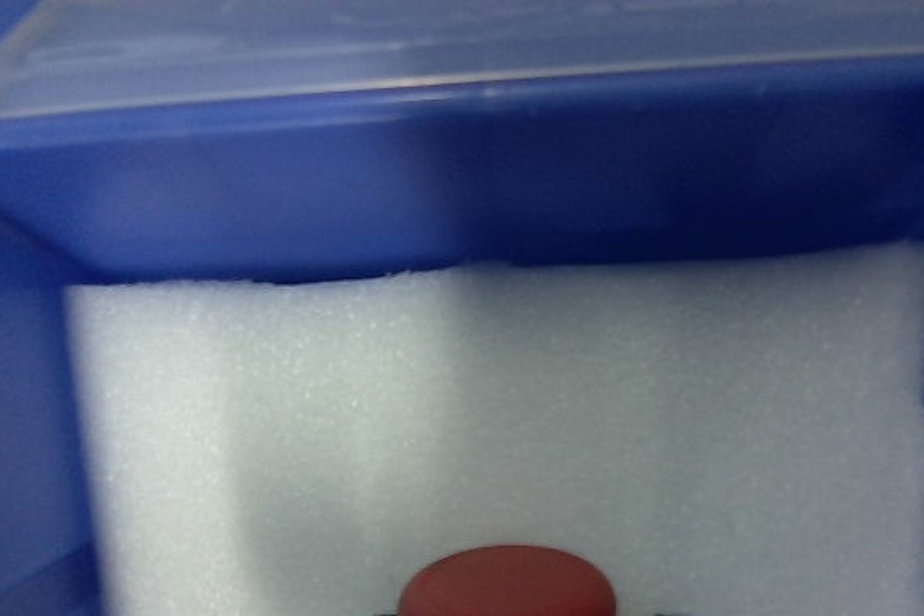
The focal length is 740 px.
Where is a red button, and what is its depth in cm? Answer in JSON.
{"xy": [501, 610], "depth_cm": 12.2}
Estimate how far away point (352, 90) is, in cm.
10.9
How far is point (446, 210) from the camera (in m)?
0.132
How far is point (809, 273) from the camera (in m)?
0.145
